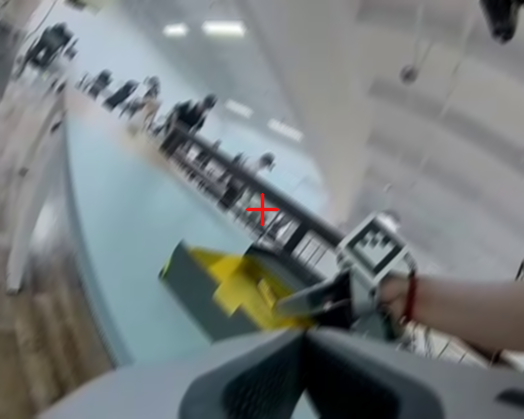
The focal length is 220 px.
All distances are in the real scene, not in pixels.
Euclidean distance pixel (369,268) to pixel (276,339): 18 centimetres
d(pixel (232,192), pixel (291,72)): 163 centimetres
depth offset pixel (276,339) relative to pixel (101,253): -15 centimetres
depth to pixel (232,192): 292 centimetres
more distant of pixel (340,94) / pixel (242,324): Pixel (340,94)
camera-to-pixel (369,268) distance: 21 centimetres
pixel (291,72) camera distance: 227 centimetres
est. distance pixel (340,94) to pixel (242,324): 355 centimetres
